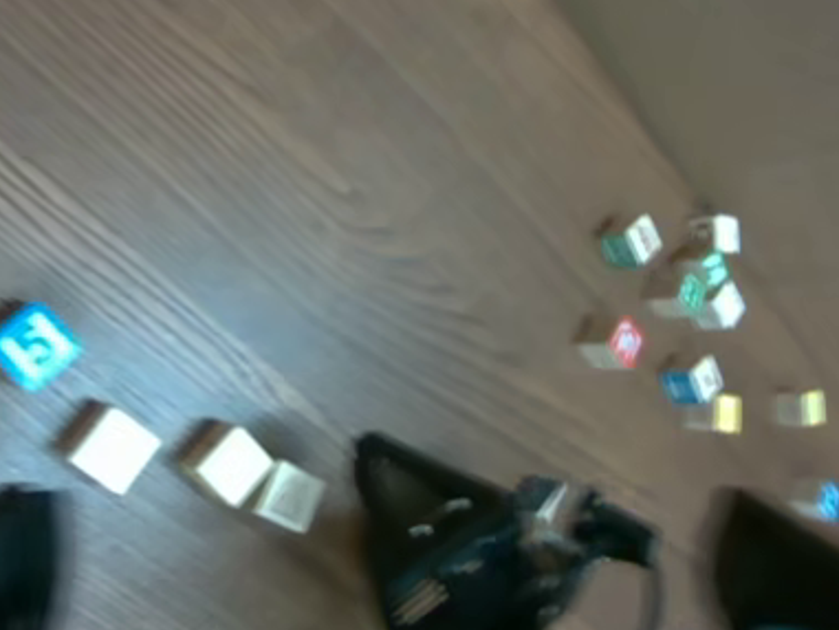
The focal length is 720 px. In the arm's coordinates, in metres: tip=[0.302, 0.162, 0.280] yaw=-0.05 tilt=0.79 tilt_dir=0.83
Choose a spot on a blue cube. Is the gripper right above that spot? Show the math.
Blue cube: at (34, 349)
Where the gripper would land: (23, 404)
Offset right in the image: about 0.000 m
Offset up in the image: about 0.026 m
Image right, in the arm's axes = (cos(yaw), sin(yaw)) = (cos(-0.05), sin(-0.05)) = (0.999, -0.050)
Image up, in the arm's axes = (-sin(yaw), cos(yaw)) = (0.050, 0.999)
Move = offset right * image right + offset up * image up = 0.000 * (0.999, -0.050) + 0.026 * (0.050, 0.999) = (0.001, 0.026) m
New position = tip + move = (0.302, 0.162) + (0.001, 0.026) = (0.303, 0.188) m
Distance to move = sqrt(0.001^2 + 0.026^2) = 0.026 m
Lined up (within 0.02 m)? 0.026 >= 0.02, so no
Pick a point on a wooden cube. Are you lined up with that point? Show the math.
Wooden cube: at (225, 461)
Where the gripper would land: (23, 404)
Offset right in the image: about 0.090 m
Offset up in the image: about -0.028 m
Image right, in the arm's axes = (cos(yaw), sin(yaw)) = (cos(-0.05), sin(-0.05)) = (0.999, -0.050)
Image up, in the arm's axes = (-sin(yaw), cos(yaw)) = (0.050, 0.999)
Move = offset right * image right + offset up * image up = 0.090 * (0.999, -0.050) + (-0.028) * (0.050, 0.999) = (0.089, -0.032) m
New position = tip + move = (0.302, 0.162) + (0.089, -0.032) = (0.391, 0.130) m
Distance to move = sqrt(0.089^2 + (-0.032)^2) = 0.095 m
Lined up (within 0.02 m)? 0.095 >= 0.02, so no
